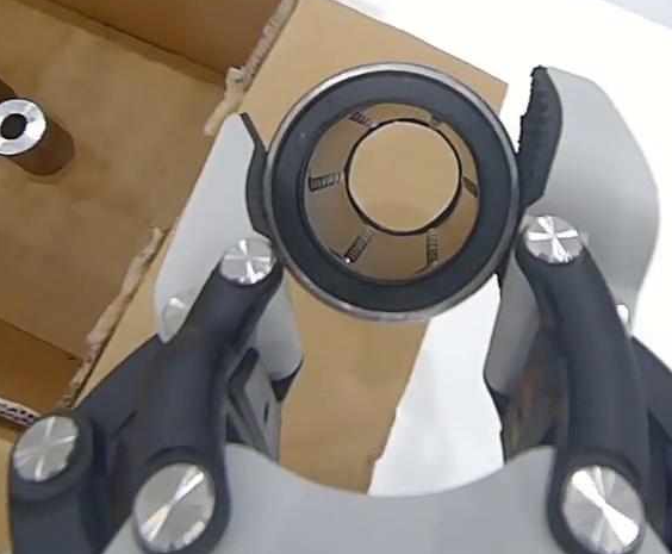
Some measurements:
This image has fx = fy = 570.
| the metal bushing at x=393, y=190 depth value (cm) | 10.6 |
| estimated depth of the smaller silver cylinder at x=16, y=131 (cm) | 38.2 |
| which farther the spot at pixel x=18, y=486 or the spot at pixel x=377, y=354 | spot at pixel x=377, y=354 |
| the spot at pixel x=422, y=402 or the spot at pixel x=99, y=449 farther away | spot at pixel x=422, y=402 |
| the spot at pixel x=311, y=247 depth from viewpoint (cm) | 11.1 |
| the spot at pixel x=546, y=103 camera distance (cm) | 9.8 |
